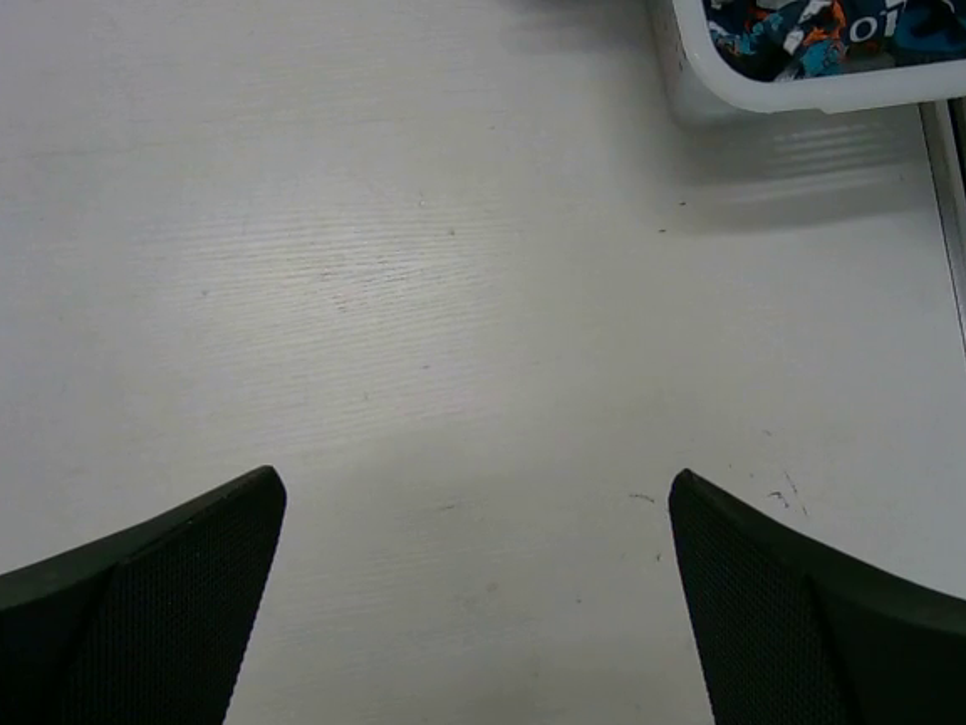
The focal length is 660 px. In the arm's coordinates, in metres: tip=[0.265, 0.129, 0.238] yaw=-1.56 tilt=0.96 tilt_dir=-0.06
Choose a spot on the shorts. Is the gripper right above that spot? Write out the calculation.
Shorts: pixel (787, 32)
Going straight down, the gripper lands at: (449, 468)
Error right in the image ≈ 0.161 m
Error up in the image ≈ 0.220 m
Image right, in the arm's axes = (cos(yaw), sin(yaw)) = (cos(-1.56), sin(-1.56)) = (0.011, -1.000)
Image up, in the arm's axes = (-sin(yaw), cos(yaw)) = (1.000, 0.011)
Move = error right × image right + error up × image up = 0.161 × (0.011, -1.000) + 0.220 × (1.000, 0.011) = (0.222, -0.159) m
Goal = tip + move = (0.265, 0.129) + (0.222, -0.159) = (0.487, -0.030) m
Length of the move = √(0.222² + (-0.159)²) = 0.273 m
Lined up (within 0.02 m)? 0.273 ≥ 0.02, so no
